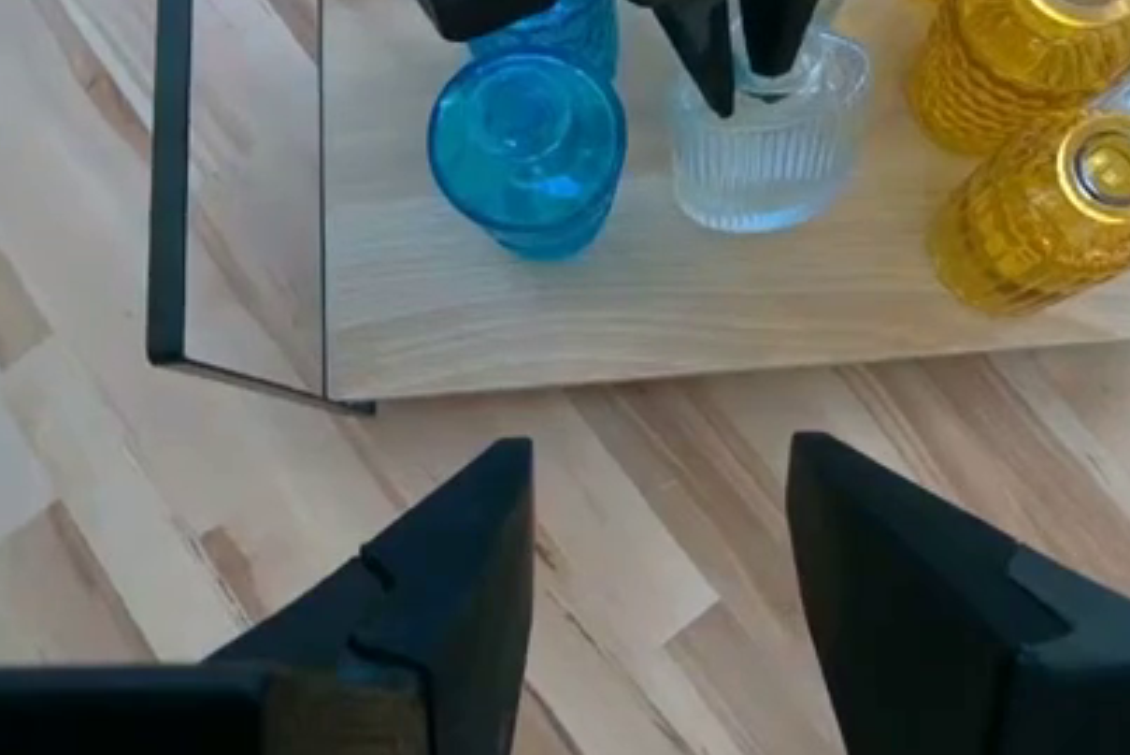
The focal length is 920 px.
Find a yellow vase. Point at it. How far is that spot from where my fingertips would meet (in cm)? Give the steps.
Where the fingertips would meet: at (668, 475), depth: about 10.9 cm
Yellow vase: at (1055, 217), depth: about 29.5 cm
Forward = object depth - fingertip depth = 29.5 - 10.9 = 18.6 cm
Right of the fingertips: about 14.4 cm
Down from the fingertips: about -5.1 cm
Distance = sqrt(forward^2 + right^2 + down^2) = sqrt(18.6^2 + 14.4^2 + (-5.1)^2) = 24.1 cm
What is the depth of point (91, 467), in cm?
43.2
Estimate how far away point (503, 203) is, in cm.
30.9
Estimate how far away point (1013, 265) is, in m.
0.324
